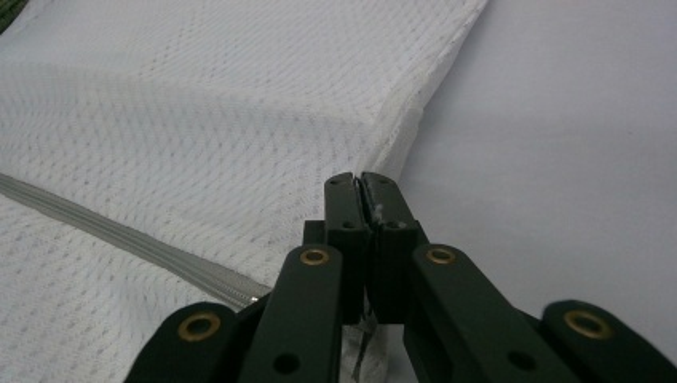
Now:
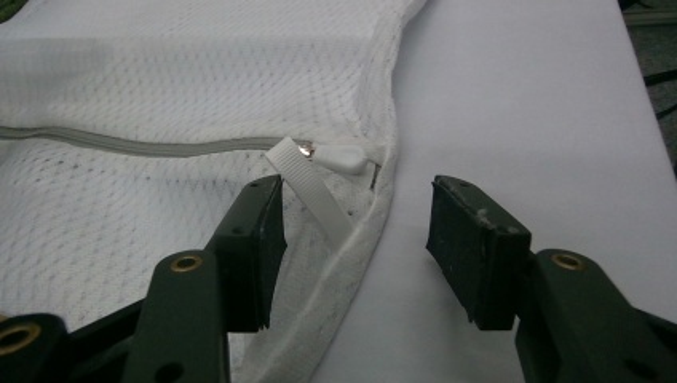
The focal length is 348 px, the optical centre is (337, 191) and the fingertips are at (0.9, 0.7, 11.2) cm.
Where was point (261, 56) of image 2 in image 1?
[248, 123]
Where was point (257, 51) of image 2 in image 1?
[244, 116]
